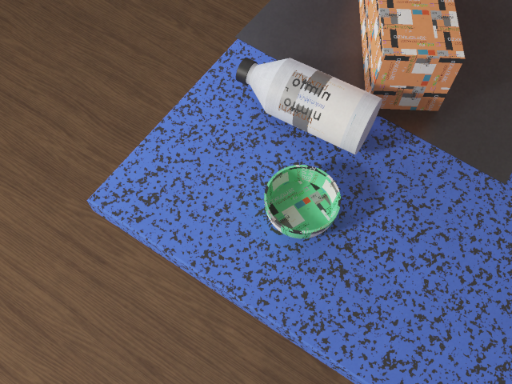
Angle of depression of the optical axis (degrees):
62 deg
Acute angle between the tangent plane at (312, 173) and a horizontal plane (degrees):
83 deg
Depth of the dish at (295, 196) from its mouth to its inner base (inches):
1.0in
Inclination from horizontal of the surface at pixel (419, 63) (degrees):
90 deg
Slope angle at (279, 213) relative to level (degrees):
0 deg
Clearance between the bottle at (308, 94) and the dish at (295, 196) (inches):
1.5in
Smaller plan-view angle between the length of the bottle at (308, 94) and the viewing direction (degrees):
61 deg
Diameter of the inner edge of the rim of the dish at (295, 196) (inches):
3.0in
